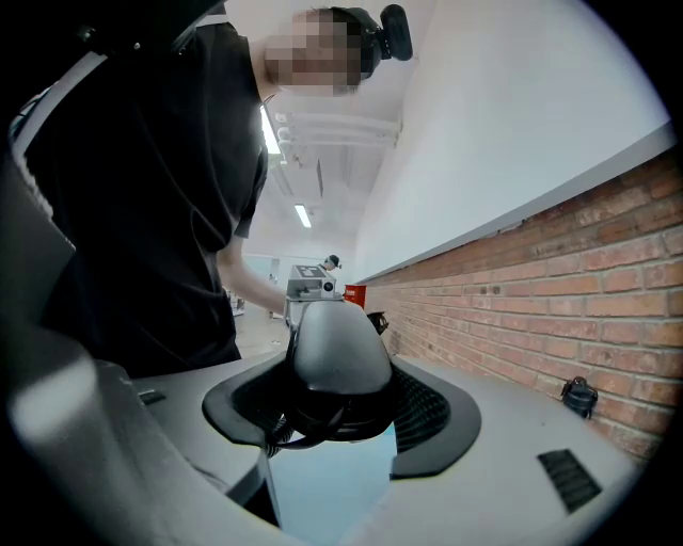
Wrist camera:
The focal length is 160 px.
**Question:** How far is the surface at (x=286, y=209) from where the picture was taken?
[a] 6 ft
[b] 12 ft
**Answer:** b

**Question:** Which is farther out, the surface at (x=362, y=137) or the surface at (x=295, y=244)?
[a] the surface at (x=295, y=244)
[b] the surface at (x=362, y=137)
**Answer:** a

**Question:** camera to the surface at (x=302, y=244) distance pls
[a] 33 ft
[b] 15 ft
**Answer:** b

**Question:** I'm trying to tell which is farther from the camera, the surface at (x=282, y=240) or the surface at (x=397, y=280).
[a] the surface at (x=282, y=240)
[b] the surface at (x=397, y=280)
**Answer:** a

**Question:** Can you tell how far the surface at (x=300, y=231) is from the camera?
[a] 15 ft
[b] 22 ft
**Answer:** a

